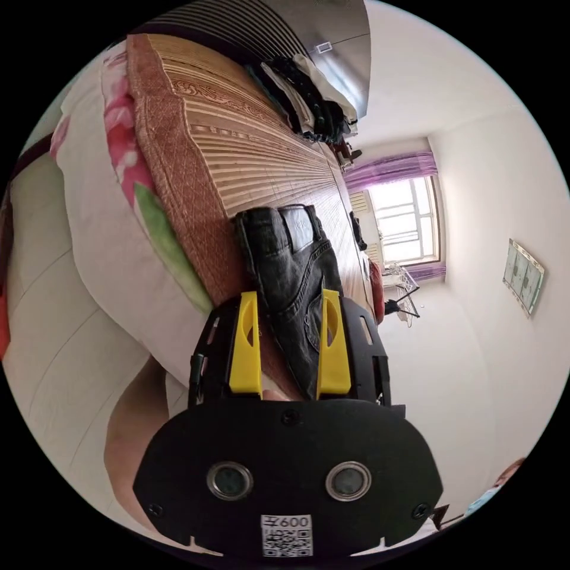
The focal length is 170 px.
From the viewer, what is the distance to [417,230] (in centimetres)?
522.4

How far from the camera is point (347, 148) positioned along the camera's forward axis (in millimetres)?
2582

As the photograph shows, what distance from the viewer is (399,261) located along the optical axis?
20.011ft

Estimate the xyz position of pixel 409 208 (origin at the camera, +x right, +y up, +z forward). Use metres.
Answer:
(4.587, 3.122, 4.870)

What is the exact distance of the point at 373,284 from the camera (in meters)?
2.725

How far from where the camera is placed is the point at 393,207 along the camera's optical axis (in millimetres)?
5125

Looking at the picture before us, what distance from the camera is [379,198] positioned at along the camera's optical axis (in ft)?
16.770

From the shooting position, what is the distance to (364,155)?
13.774 feet

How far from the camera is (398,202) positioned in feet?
16.176

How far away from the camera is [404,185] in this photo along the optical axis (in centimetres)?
447.3
